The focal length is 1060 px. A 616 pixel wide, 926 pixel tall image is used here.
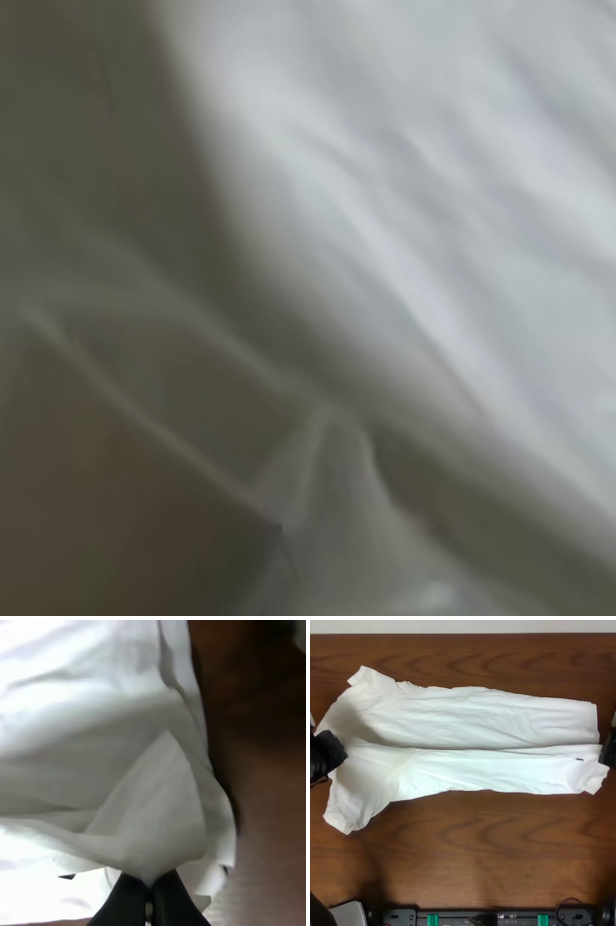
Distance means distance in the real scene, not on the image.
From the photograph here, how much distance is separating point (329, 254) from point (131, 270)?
54 millimetres

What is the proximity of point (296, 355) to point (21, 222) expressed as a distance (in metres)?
0.077

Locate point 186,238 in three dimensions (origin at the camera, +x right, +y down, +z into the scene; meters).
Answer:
(-0.029, -0.016, 0.245)

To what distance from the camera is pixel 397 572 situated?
0.896 feet

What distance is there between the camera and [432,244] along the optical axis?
0.937 feet

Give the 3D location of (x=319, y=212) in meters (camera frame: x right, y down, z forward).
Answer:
(0.002, -0.024, 0.266)

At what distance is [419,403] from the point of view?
283mm

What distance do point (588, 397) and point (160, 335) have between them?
0.135 meters

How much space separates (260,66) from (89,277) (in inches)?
2.69

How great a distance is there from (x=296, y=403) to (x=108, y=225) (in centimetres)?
6.4

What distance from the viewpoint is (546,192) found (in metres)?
0.308

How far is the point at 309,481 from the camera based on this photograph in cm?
26.1

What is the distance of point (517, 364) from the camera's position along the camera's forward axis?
30.1cm

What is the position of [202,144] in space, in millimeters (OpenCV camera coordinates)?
(-25, -38, 247)

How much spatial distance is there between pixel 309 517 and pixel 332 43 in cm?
11.7

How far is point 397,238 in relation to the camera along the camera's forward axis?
27.9 cm

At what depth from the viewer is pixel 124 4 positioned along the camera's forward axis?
0.236 meters

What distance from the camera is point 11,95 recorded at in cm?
22.1
